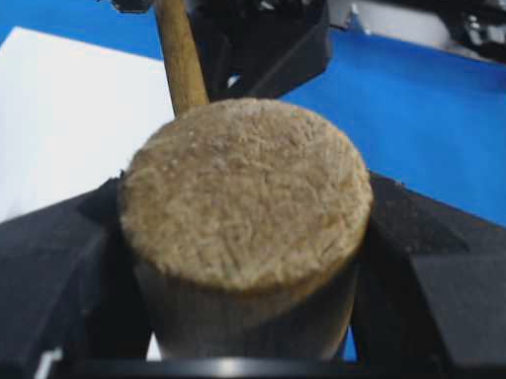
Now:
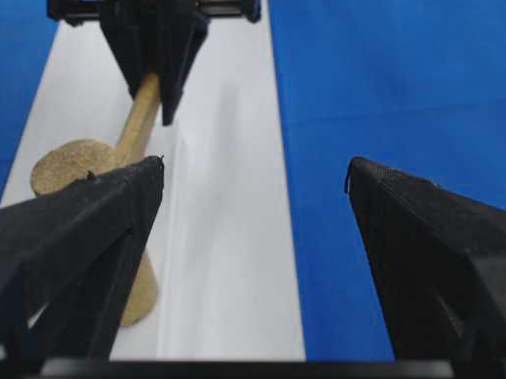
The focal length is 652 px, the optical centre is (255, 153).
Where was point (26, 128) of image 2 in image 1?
out of view
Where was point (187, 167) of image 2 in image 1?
hidden
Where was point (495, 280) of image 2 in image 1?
on the gripper
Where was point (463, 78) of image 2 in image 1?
hidden
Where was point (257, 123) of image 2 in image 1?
hidden
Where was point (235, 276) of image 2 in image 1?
out of view
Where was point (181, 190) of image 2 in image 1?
hidden
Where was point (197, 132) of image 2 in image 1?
hidden
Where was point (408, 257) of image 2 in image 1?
on the gripper
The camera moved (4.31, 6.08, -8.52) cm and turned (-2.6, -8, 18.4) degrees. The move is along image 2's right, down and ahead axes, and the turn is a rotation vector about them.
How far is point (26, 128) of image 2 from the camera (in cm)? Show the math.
Match in image 1: out of view, so can't triangulate
Estimated depth ≈ 56.9 cm
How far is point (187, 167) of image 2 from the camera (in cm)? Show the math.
Match in image 1: hidden, so can't triangulate
Estimated depth ≈ 51.1 cm
